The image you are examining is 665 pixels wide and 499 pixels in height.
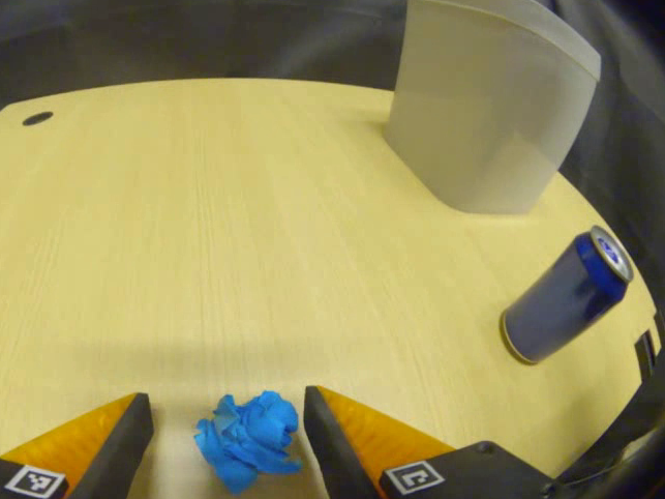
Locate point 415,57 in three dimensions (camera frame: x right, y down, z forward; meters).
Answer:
(0.141, -0.290, 0.382)

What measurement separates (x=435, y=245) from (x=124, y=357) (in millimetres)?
313

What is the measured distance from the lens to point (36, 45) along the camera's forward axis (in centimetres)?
33.8

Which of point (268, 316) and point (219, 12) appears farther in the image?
point (219, 12)

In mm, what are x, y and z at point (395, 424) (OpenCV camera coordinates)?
(33, 81, 122)

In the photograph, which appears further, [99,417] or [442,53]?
[442,53]

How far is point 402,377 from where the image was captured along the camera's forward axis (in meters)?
0.23

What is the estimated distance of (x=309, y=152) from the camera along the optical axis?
16.49 inches

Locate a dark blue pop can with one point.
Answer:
(564, 295)

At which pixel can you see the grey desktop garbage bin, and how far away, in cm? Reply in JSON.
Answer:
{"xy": [478, 121], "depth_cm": 32.9}

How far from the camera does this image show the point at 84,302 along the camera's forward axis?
0.651 feet

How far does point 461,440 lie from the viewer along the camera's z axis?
7.98 inches

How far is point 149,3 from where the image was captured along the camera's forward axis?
0.40 metres

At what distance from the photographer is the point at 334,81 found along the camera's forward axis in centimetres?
70.3

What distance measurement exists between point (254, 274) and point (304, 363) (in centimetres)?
9.2

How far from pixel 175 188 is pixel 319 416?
0.29 m

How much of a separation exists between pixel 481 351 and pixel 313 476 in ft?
0.60

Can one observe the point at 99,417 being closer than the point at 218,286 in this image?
Yes

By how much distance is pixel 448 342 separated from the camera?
0.870 feet
